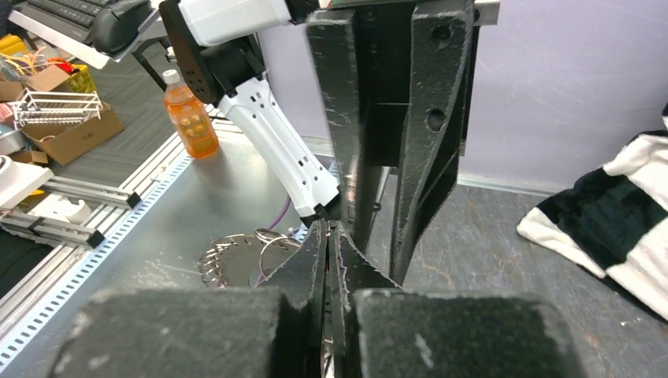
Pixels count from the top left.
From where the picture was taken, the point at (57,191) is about 78 centimeters away.
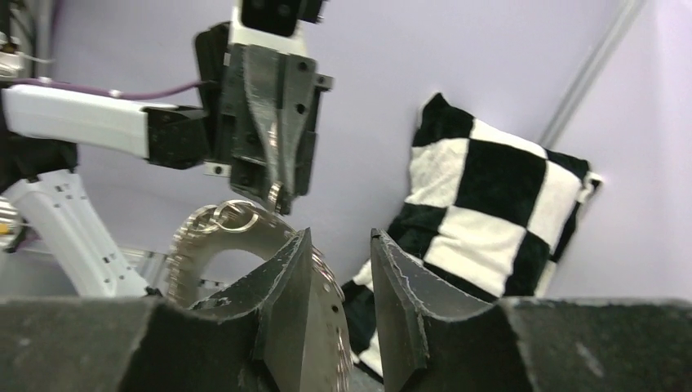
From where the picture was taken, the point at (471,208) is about 69 centimeters away.
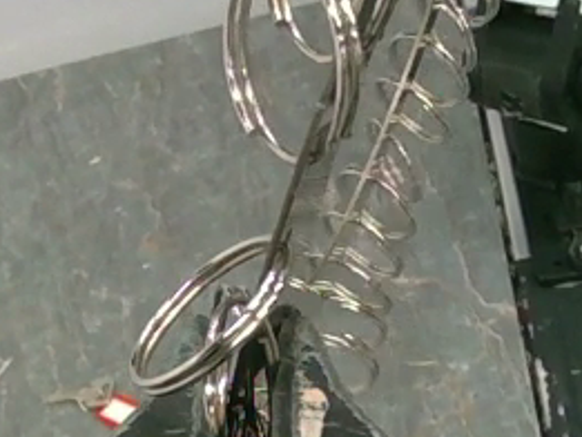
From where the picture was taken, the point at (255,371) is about 12 centimeters away.
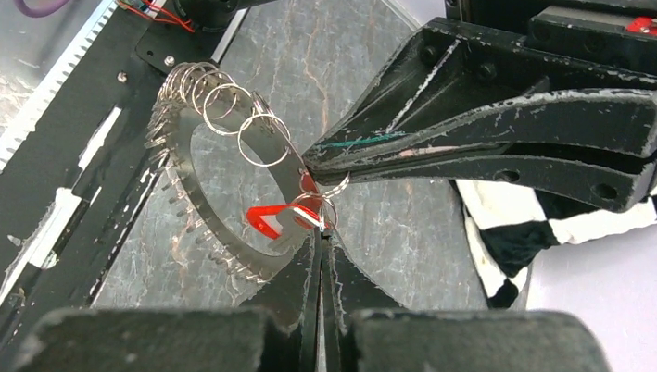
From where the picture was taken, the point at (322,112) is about 56 centimeters away.
